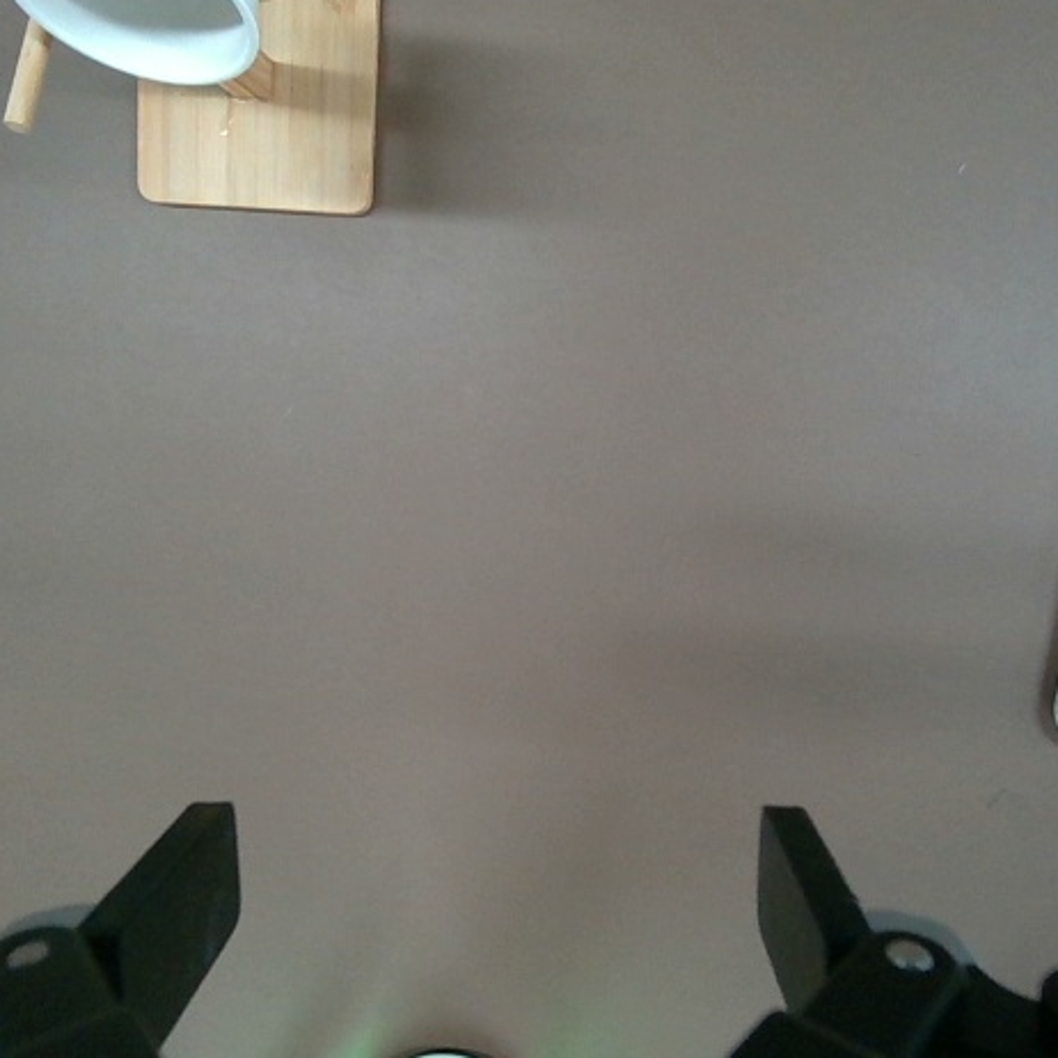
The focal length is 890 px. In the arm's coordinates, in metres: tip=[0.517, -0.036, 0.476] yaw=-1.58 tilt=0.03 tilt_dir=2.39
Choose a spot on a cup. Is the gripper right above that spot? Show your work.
Cup: pixel (172, 21)
Spot straight below the gripper: (556, 529)
Gap right in the image ≈ -0.158 m
Gap up in the image ≈ 0.256 m
Image right, in the arm's axes = (cos(yaw), sin(yaw)) = (cos(-1.58), sin(-1.58)) = (-0.009, -1.000)
Image up, in the arm's axes = (-sin(yaw), cos(yaw)) = (1.000, -0.009)
Move = gap right × image right + gap up × image up = -0.158 × (-0.009, -1.000) + 0.256 × (1.000, -0.009) = (0.257, 0.156) m
New position = tip + move = (0.517, -0.036) + (0.257, 0.156) = (0.774, 0.120) m
Length of the move = √(0.257² + 0.156²) = 0.301 m
Lined up (within 0.02 m)? 0.301 ≥ 0.02, so no
